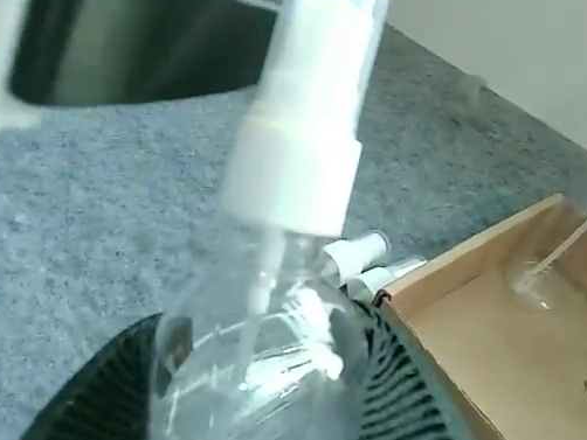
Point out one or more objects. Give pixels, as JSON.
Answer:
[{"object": "clear bottle", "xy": [268, 369]}]

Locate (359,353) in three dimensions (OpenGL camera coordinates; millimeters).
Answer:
(12, -24, -95)

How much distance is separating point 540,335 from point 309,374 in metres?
0.231

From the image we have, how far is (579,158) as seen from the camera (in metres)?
0.414

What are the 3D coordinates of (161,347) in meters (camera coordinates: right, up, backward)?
(-0.025, -0.024, -0.098)

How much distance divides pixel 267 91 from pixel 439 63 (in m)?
0.424

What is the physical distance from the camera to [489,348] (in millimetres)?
267

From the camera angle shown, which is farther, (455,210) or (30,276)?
(455,210)

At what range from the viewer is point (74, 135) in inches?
12.09

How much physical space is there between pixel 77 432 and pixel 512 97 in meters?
0.453

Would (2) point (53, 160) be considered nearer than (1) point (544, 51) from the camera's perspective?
Yes

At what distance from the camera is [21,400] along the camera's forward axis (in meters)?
0.200

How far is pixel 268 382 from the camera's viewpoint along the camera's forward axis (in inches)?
3.46

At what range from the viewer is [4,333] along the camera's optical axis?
217 millimetres

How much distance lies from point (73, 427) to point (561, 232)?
0.942 feet

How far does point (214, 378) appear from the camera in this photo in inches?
3.50

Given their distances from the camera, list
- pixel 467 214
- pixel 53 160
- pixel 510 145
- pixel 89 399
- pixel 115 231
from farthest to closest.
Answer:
pixel 510 145 > pixel 467 214 > pixel 53 160 > pixel 115 231 > pixel 89 399

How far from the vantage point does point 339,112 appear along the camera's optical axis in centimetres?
8.6
